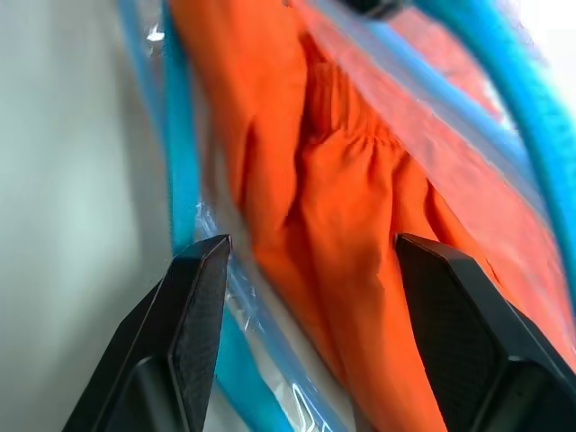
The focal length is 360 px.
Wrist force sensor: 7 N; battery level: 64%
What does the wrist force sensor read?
7 N

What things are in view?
Orange cloth, clear plastic with blue trim, black gripper fingers

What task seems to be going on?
Possibly picking up or packing cloth

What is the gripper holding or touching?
Its open fingers are around or over a gathered orange cloth, but it isn't clear whether they touch it.

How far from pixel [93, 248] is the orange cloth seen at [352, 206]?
approximately 0.080 metres

